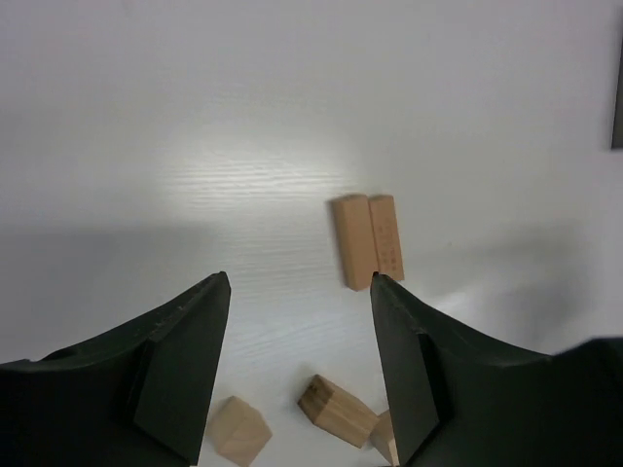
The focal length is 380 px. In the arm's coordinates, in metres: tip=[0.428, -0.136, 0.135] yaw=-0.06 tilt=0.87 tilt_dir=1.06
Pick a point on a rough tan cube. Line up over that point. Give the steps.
Rough tan cube: at (238, 432)
Spot straight below the gripper: (218, 243)
Error right in the picture ≈ 0.005 m
Error up in the picture ≈ -0.129 m
Picture right, in the arm's axes = (cos(yaw), sin(yaw)) = (cos(-0.06), sin(-0.06)) = (0.998, -0.060)
Picture up, in the arm's axes = (-sin(yaw), cos(yaw)) = (0.060, 0.998)
Move = error right · picture right + error up · picture up = 0.005 · (0.998, -0.060) + (-0.129) · (0.060, 0.998) = (-0.003, -0.129) m
Goal = tip + move = (0.428, -0.136) + (-0.003, -0.129) = (0.425, -0.265) m
Length of the move = √((-0.003)² + (-0.129)²) = 0.129 m
Lined up already (within 0.02 m)? 0.129 ≥ 0.02, so no
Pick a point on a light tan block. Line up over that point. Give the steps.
Light tan block: at (382, 204)
Spot straight below the gripper: (218, 243)
Error right in the picture ≈ 0.126 m
Error up in the picture ≈ 0.025 m
Picture right, in the arm's axes = (cos(yaw), sin(yaw)) = (cos(-0.06), sin(-0.06)) = (0.998, -0.060)
Picture up, in the arm's axes = (-sin(yaw), cos(yaw)) = (0.060, 0.998)
Move = error right · picture right + error up · picture up = 0.126 · (0.998, -0.060) + 0.025 · (0.060, 0.998) = (0.127, 0.017) m
Goal = tip + move = (0.428, -0.136) + (0.127, 0.017) = (0.555, -0.119) m
Length of the move = √(0.127² + 0.017²) = 0.128 m
Lined up already (within 0.02 m)? 0.128 ≥ 0.02, so no
